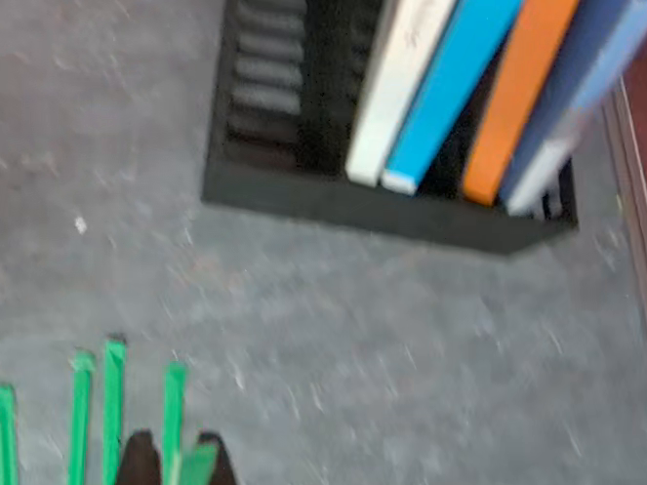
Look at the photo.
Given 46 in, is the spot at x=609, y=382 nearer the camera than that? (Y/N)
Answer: Y.
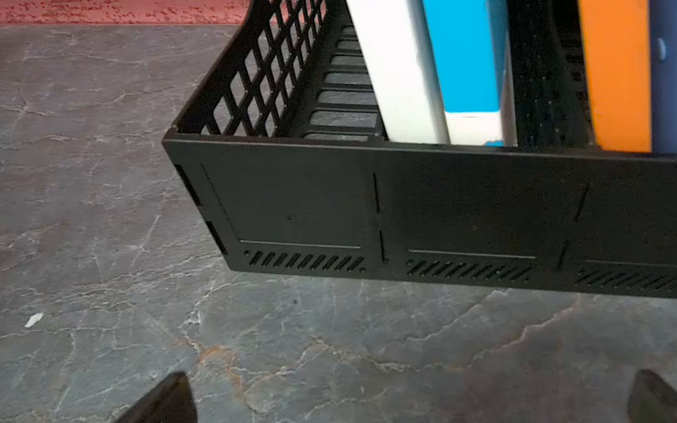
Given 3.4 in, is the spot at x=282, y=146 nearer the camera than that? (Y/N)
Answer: N.
